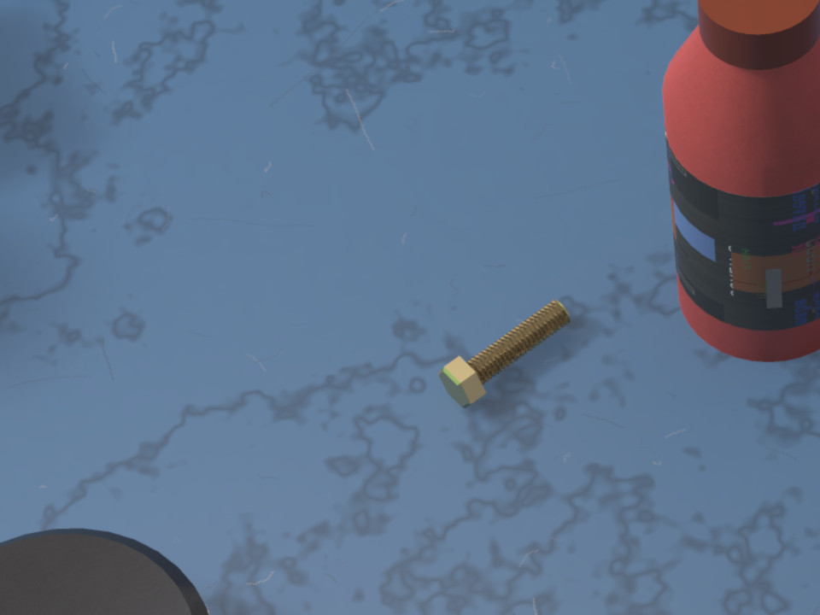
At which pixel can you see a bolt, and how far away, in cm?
(500,354), 73.9 cm

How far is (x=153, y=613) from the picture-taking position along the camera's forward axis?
67.5 cm

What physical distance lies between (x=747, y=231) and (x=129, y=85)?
0.731ft

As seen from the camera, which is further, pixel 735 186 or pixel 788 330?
pixel 788 330

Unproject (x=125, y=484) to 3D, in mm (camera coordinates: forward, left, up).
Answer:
(740, 77, -48)

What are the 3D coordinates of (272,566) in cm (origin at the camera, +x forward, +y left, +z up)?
(71.9, 3.7, -6.9)

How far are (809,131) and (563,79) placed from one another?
0.151 meters

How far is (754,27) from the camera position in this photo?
0.645 metres

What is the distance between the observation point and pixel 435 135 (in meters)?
0.798

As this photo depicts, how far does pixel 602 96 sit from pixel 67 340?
6.77 inches

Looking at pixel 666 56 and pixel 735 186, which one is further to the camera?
pixel 666 56

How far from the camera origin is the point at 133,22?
0.840 meters

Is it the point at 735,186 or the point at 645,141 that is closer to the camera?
the point at 735,186

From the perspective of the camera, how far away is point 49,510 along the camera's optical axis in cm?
73.9

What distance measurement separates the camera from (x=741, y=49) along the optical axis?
650mm

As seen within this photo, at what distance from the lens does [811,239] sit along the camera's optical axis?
69.6 cm

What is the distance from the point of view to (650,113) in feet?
2.601

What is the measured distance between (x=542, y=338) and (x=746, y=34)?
0.132 m
